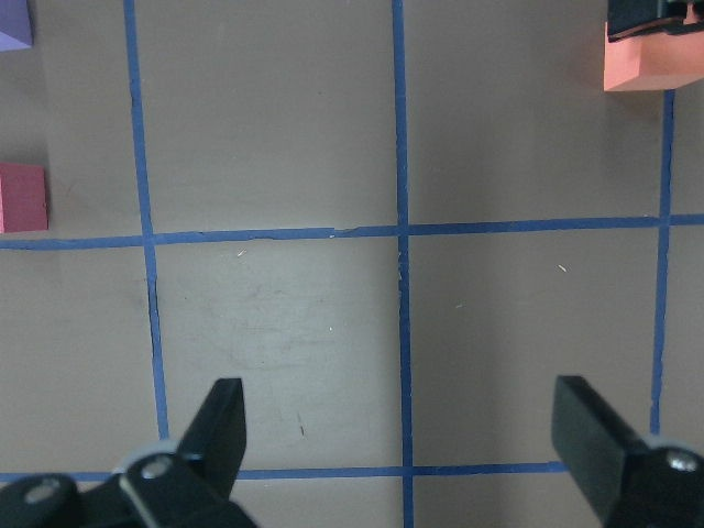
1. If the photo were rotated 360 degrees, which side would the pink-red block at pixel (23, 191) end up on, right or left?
left
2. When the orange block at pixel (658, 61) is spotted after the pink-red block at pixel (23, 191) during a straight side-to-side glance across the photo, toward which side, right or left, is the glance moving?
right
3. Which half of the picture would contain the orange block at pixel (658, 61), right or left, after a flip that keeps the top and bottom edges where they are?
left
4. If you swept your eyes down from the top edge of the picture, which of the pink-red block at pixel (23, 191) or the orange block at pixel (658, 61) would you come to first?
the orange block
